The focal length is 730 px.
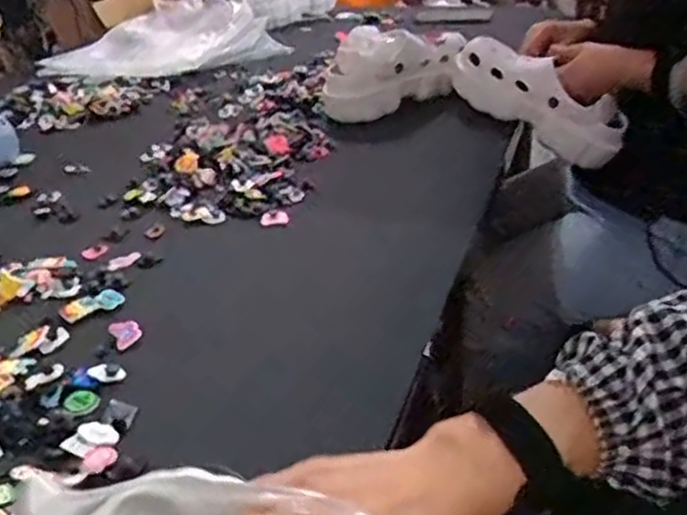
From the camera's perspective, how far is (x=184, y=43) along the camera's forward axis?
4.408 feet

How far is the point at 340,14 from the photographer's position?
161.5 centimetres

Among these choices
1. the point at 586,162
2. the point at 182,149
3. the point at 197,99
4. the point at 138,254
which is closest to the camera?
the point at 138,254

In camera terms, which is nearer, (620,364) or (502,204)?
(620,364)

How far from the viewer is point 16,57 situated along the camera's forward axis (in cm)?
153.8

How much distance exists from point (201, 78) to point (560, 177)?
2.099 ft

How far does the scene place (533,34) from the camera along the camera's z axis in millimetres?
1178

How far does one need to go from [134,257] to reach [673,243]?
28.38 inches

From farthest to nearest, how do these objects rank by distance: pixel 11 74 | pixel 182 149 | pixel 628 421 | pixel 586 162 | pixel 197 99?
pixel 11 74
pixel 197 99
pixel 586 162
pixel 182 149
pixel 628 421

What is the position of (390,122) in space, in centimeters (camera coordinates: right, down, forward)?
(7.3, -20.8, 112.7)

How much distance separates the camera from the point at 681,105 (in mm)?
963

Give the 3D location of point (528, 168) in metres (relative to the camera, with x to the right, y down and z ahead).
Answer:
(0.286, -0.138, 1.131)

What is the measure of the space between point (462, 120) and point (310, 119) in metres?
0.230

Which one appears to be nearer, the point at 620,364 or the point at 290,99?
the point at 620,364

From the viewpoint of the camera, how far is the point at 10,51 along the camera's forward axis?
152.8cm

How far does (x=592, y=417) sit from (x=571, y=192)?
0.831 meters

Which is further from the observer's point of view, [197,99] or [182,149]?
[197,99]

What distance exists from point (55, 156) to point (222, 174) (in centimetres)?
27.5

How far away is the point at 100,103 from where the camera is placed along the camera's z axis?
1.143 m

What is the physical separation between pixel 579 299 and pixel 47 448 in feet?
2.678

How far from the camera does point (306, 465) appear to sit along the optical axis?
345mm

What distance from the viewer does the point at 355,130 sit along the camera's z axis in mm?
1130

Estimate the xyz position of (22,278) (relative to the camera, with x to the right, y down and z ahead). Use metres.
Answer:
(-0.316, 0.020, 0.718)
